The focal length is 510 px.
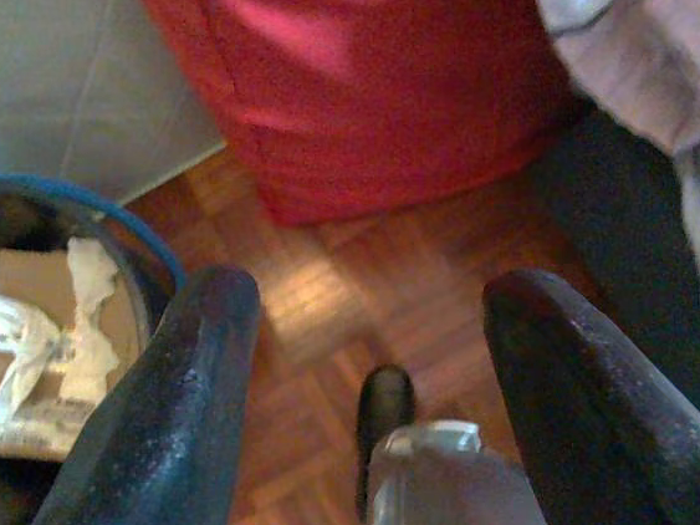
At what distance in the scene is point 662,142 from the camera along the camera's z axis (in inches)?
13.91

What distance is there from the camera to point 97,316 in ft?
1.636

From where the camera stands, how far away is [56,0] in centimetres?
36.2

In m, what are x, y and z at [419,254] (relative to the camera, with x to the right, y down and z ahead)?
(0.092, -0.010, 0.670)

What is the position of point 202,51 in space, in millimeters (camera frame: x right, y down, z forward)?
(-98, -139, 326)

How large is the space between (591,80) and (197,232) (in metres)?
0.514

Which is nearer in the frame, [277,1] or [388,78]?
[277,1]

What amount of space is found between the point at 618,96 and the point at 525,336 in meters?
0.328

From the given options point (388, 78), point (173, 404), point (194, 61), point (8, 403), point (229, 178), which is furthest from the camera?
point (229, 178)

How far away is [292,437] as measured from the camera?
639 millimetres

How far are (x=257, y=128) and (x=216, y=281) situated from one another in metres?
0.351

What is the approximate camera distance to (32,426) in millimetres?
457

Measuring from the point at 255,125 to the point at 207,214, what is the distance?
309 mm

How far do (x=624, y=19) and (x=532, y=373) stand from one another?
1.010 ft

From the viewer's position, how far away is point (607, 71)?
0.335 meters

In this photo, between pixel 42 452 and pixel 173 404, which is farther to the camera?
pixel 42 452

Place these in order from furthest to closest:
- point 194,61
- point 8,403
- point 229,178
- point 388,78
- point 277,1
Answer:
point 229,178
point 8,403
point 388,78
point 194,61
point 277,1

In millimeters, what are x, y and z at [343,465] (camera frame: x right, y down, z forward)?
(-9, 259, 632)

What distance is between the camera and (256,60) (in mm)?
331

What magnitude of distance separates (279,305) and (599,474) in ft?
2.016

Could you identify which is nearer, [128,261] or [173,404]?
[173,404]

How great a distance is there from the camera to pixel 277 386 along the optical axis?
649mm

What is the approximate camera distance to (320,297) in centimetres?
66.6
